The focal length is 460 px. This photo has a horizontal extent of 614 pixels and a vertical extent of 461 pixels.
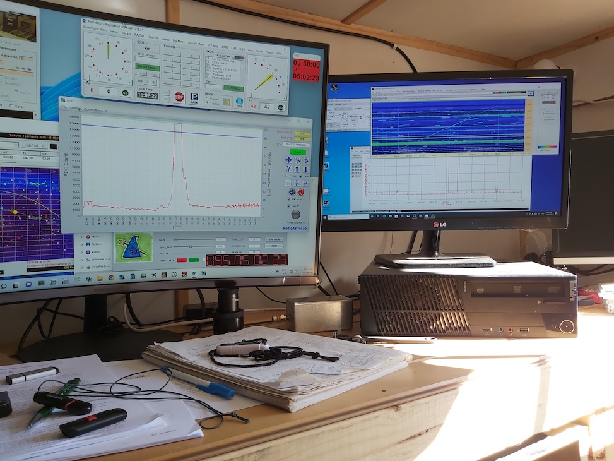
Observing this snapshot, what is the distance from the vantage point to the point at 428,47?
159cm

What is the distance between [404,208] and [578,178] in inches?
23.5

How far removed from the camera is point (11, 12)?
75 cm

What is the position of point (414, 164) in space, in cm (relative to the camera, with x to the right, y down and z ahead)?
(25, -15, 105)

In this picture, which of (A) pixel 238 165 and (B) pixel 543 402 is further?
(A) pixel 238 165

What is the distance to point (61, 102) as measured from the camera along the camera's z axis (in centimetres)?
80

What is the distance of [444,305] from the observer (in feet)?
3.01

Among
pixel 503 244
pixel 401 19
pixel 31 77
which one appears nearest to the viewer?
pixel 31 77

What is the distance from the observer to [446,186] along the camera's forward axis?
41.4 inches

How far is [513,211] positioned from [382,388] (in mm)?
625

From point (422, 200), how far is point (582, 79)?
100 cm

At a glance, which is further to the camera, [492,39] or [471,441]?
[492,39]

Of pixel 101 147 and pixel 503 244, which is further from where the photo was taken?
pixel 503 244

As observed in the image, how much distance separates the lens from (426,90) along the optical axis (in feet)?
3.41

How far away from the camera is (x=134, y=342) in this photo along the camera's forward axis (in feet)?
2.84

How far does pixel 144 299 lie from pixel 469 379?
2.55ft

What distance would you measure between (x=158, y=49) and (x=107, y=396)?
63 centimetres

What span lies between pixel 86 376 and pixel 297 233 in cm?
50

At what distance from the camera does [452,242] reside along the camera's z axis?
5.34 ft

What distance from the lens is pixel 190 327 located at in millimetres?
1066

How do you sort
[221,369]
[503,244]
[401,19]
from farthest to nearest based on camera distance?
[503,244] → [401,19] → [221,369]

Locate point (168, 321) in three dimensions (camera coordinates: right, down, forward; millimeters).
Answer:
(-340, 222, 1126)

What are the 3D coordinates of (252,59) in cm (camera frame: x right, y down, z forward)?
(-11, -35, 94)
